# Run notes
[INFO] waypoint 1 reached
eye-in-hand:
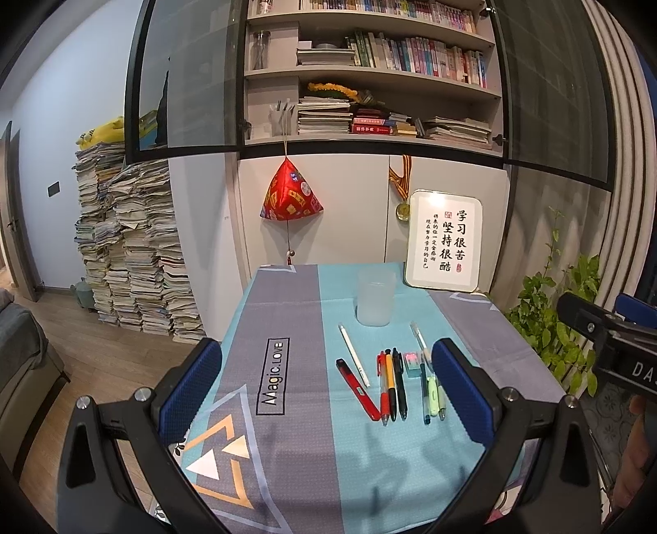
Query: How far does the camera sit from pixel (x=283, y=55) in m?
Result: 0.668 meters
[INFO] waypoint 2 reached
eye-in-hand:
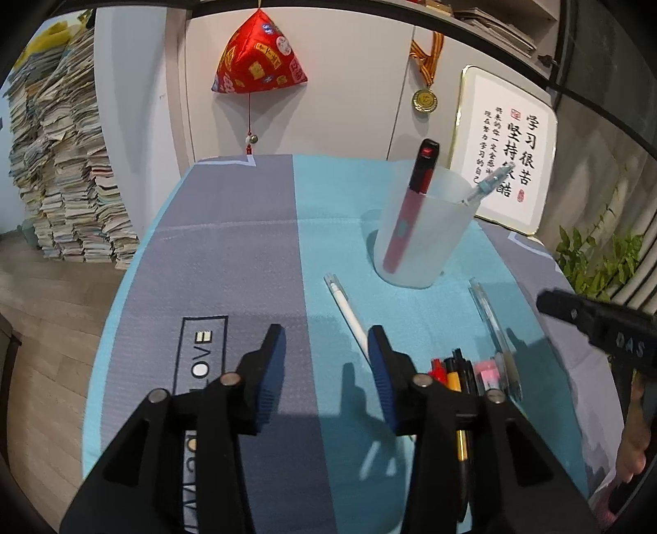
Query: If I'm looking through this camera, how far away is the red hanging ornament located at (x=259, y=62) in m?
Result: 0.306 meters
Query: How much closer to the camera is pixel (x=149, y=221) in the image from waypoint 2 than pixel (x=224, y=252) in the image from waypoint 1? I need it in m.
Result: 0.236 meters
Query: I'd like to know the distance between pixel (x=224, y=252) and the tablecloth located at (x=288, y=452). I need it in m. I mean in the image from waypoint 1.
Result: 0.739 meters
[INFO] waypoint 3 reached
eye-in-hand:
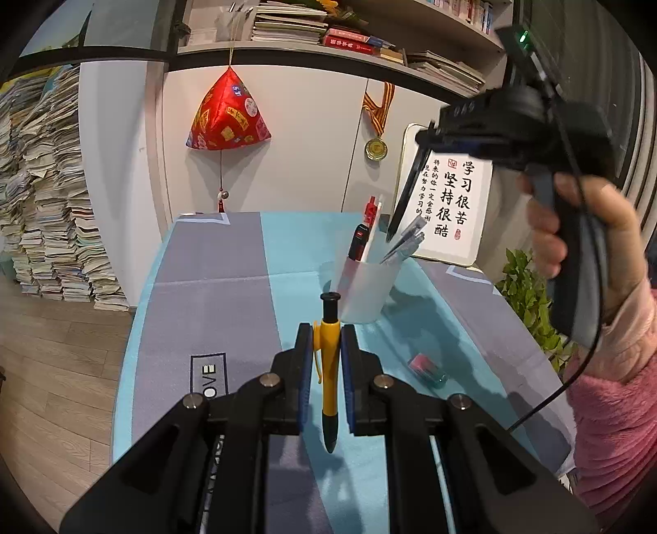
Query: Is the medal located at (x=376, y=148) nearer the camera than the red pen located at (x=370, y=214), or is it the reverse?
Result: the red pen
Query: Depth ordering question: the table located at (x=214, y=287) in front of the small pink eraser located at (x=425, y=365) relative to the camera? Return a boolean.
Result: false
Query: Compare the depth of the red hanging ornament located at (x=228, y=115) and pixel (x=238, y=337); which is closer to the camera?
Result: pixel (x=238, y=337)
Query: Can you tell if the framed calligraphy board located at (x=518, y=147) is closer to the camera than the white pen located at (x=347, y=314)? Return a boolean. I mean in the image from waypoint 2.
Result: false
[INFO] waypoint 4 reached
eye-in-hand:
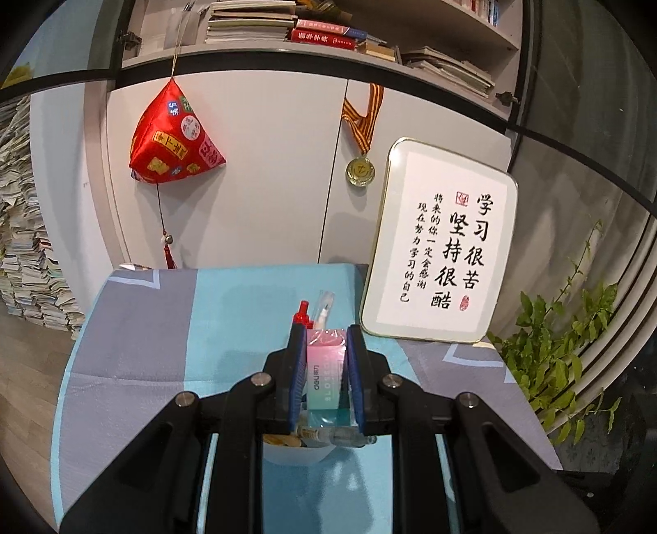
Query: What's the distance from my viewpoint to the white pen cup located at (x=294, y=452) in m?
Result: 0.122 meters
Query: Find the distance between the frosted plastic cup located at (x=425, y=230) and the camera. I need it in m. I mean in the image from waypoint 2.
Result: 0.172 meters
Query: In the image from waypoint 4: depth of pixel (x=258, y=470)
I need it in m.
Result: 0.043 meters
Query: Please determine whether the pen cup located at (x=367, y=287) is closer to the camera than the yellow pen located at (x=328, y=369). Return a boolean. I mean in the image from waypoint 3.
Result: false
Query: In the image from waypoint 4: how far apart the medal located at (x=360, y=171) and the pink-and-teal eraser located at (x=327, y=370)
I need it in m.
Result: 0.481 meters
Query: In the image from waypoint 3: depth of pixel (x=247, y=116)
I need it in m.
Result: 0.431 meters
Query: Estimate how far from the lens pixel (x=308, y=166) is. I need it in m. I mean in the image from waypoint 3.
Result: 0.635 meters
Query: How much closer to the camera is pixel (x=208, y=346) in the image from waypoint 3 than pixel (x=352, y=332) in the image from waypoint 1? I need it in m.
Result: 0.210 meters
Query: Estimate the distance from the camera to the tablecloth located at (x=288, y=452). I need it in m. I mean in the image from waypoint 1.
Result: 0.235 meters
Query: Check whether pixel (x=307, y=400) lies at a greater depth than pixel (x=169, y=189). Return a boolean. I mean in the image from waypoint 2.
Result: false
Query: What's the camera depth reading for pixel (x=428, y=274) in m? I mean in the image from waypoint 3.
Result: 0.402 meters
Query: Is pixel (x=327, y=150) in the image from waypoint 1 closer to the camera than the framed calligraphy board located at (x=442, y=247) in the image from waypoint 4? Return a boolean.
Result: false
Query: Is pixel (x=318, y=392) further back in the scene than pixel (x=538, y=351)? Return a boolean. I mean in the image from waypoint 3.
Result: false
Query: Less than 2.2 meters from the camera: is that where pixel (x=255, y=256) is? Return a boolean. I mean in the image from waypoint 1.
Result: true
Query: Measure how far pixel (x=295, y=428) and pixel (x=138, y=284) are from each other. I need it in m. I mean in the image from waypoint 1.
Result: 1.182 meters
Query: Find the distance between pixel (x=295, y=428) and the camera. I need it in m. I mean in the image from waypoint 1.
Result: 0.269 meters
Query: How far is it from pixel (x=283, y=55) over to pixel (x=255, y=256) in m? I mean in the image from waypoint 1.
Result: 0.784 meters
